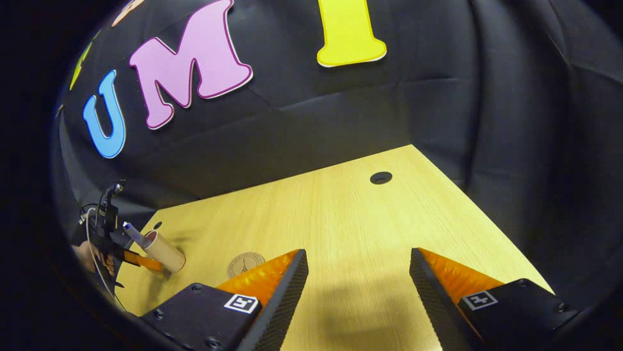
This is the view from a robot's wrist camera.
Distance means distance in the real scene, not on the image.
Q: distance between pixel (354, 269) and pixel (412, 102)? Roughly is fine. Approximately 464mm
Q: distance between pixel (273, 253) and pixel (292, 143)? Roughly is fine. Approximately 320mm
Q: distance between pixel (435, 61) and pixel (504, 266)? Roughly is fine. Approximately 525mm
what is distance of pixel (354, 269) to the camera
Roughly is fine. Approximately 281mm
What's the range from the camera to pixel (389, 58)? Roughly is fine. Approximately 388mm
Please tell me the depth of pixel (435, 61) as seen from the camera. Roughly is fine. Approximately 370mm
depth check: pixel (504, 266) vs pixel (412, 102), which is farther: Pixel (412, 102)
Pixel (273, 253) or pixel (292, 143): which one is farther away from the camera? Pixel (292, 143)
